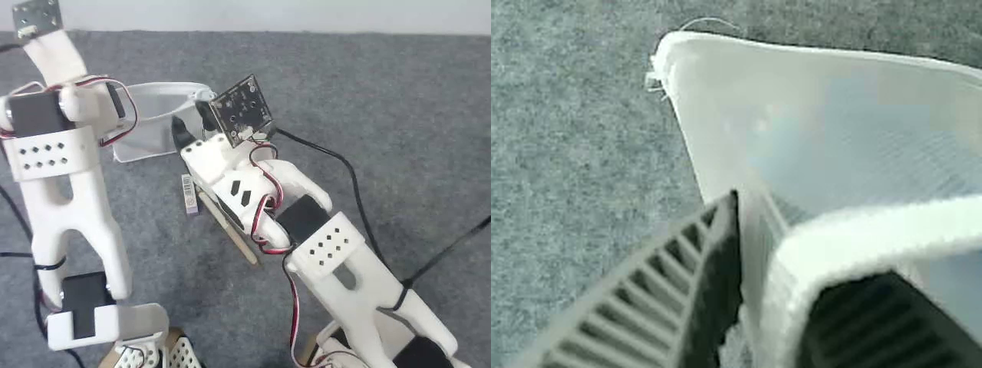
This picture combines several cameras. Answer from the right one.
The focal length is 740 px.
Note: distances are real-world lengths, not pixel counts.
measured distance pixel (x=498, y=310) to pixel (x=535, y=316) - 1.4 cm
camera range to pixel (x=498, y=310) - 29.3 cm
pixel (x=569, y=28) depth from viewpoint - 29.2 cm
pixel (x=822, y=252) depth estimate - 10.6 cm
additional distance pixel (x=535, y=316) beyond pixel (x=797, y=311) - 18.8 cm
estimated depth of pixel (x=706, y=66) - 27.1 cm
